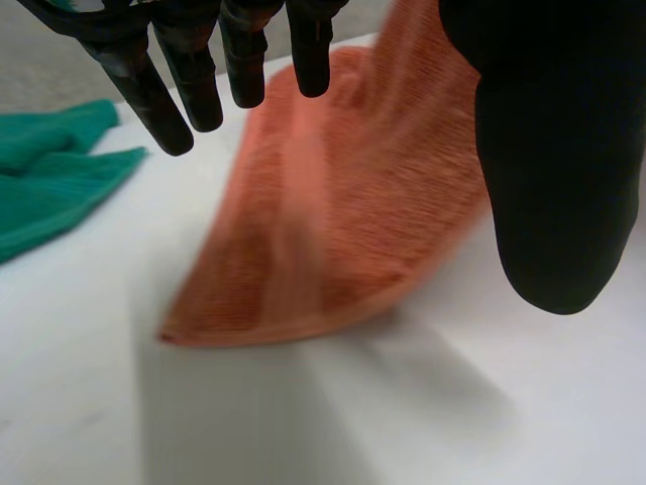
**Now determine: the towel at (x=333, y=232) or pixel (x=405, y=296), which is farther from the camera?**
towel at (x=333, y=232)

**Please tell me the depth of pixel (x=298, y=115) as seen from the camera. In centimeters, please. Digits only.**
34.9

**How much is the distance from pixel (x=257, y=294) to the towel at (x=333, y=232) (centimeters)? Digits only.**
5.3

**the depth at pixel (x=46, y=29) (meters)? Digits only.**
0.533

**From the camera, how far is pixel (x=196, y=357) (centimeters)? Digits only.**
16.5

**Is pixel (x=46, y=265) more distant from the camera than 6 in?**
yes

